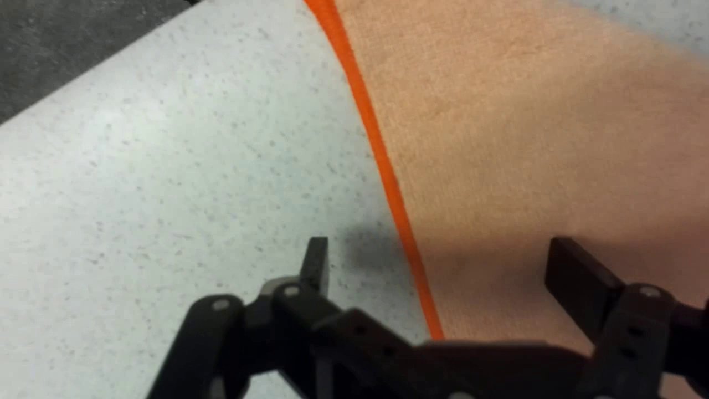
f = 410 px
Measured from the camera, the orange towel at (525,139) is 16.0 cm away.
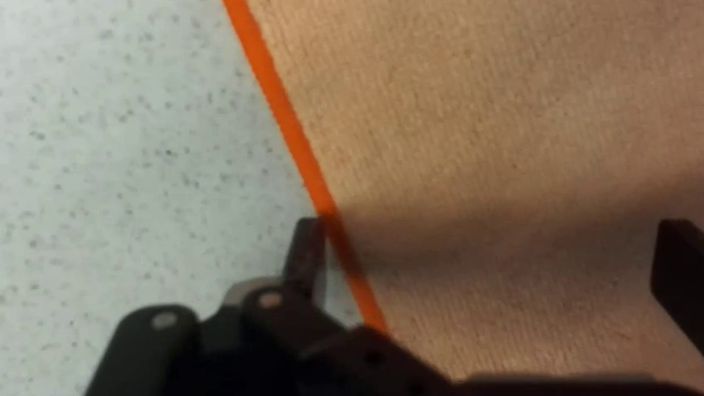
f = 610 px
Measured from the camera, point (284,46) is 15.2 cm away.
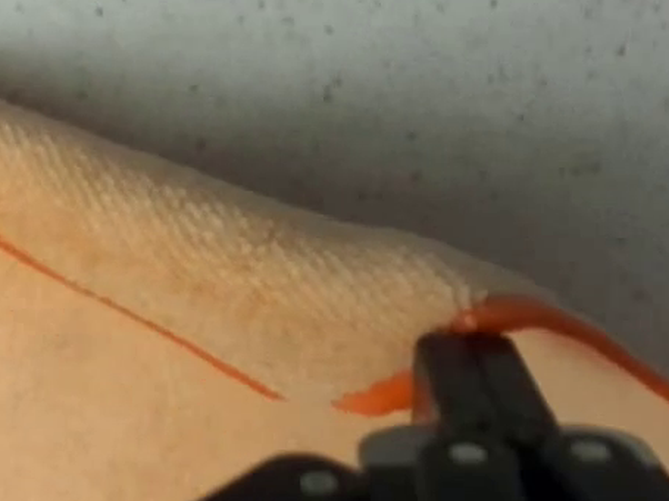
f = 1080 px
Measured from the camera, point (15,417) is 27.8 cm away.
